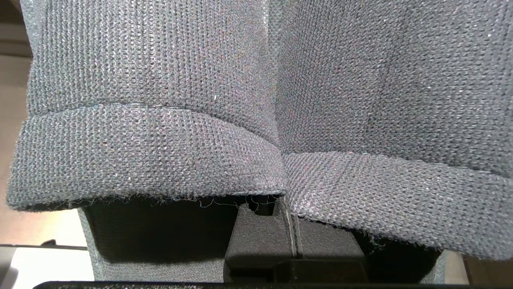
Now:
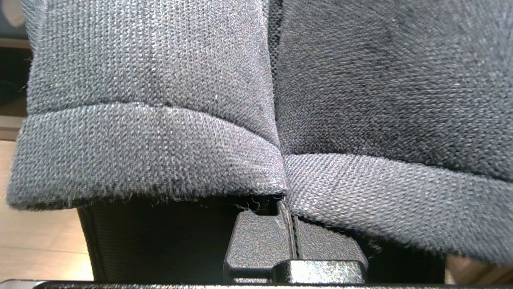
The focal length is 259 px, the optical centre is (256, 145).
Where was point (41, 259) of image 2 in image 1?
out of view
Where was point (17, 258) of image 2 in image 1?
out of view
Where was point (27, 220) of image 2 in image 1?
out of view
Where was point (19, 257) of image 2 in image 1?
out of view
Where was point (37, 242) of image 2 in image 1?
out of view
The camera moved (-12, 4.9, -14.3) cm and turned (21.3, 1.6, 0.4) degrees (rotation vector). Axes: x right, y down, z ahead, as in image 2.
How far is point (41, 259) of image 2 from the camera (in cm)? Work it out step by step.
Same point in image 1: out of view, so can't triangulate
Estimated depth ≈ 72.2 cm
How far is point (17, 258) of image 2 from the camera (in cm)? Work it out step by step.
Same point in image 1: out of view, so can't triangulate
Estimated depth ≈ 72.0 cm
